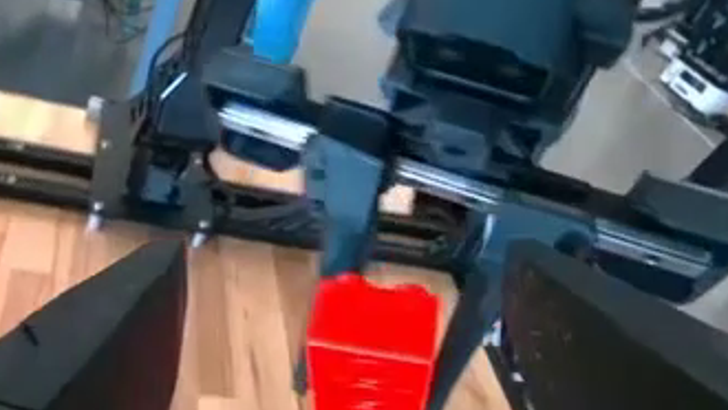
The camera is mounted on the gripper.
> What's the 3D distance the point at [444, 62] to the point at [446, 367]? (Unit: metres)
Around 0.095 m, point to point.
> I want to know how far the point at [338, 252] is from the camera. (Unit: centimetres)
Maybe 23.5 cm.
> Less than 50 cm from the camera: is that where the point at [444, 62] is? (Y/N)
Y
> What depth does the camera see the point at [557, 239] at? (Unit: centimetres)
23.1 cm or so.
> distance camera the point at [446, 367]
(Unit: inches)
Looks like 9.0 in.
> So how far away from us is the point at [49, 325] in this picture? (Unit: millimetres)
It's roughly 73 mm from the lens.
